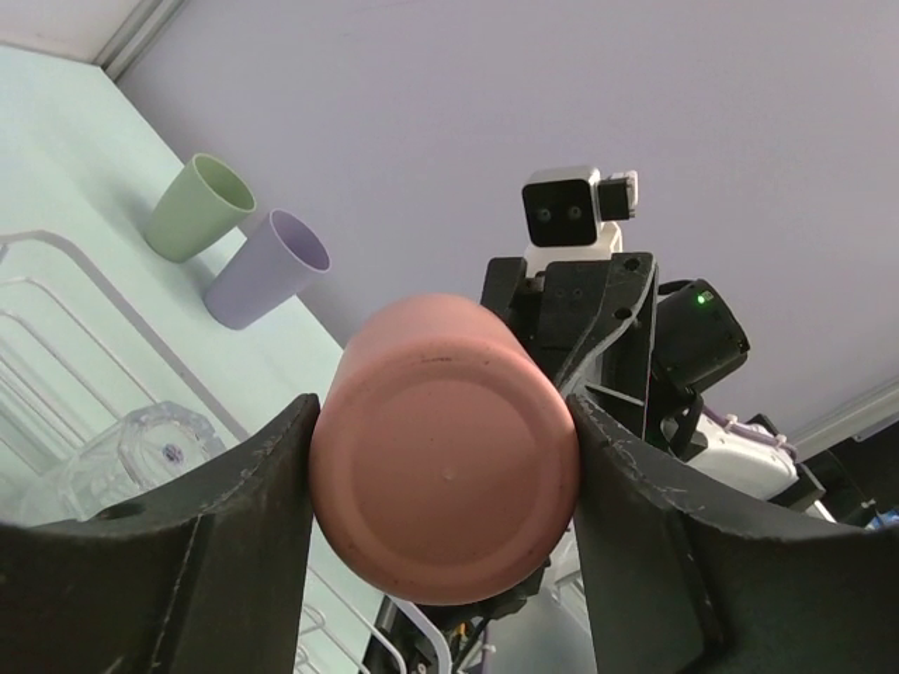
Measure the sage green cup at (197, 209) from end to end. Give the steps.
Real size ≈ 12.0 cm
Edge pixels: (156, 251), (234, 173)
Size in pixels = √((234 − 156)² + (251 − 173)²) = 110 px
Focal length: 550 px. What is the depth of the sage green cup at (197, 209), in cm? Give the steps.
Distance = focal length × real size / size in pixels = 550 × 12.0 / 110 = 60.0 cm
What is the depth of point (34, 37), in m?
0.633
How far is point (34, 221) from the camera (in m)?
0.478
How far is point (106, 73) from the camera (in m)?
0.742
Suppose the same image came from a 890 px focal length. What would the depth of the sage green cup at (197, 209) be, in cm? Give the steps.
Distance = focal length × real size / size in pixels = 890 × 12.0 / 110 = 97.1 cm
